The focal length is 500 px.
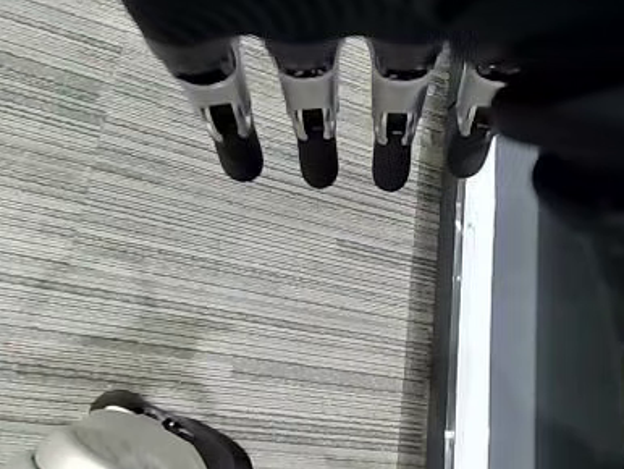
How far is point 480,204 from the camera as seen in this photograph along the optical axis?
2.017ft

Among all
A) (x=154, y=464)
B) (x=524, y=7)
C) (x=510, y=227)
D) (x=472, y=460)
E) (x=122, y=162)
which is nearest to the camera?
(x=524, y=7)

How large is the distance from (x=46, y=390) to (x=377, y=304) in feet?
1.326

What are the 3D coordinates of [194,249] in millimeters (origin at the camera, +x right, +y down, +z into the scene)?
(-144, 21, 667)

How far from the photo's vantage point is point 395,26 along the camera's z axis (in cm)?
7.6

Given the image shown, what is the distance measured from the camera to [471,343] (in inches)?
21.91

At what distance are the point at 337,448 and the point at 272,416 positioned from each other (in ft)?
0.314

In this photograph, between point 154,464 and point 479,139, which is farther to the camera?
point 154,464

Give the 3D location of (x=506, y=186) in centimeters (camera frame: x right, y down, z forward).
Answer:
(25.1, -6.3, 63.5)

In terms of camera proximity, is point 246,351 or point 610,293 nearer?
point 610,293

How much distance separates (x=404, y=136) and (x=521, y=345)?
49.3cm

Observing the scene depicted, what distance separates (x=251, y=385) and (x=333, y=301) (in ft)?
0.513

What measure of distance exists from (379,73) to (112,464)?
20.2 cm

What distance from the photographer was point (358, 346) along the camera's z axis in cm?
68.4

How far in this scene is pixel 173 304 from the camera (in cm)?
63.9

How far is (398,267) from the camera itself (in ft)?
2.424

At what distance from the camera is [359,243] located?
0.732 meters

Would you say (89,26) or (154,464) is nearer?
(154,464)

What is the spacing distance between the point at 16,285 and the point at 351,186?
1.395 ft

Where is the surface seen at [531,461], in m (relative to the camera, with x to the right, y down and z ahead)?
(0.252, 0.263, 0.535)

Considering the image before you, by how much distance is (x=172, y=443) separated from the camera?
0.283 m

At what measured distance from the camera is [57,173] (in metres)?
0.653

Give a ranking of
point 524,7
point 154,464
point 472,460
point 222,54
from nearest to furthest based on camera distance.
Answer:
point 524,7
point 222,54
point 154,464
point 472,460
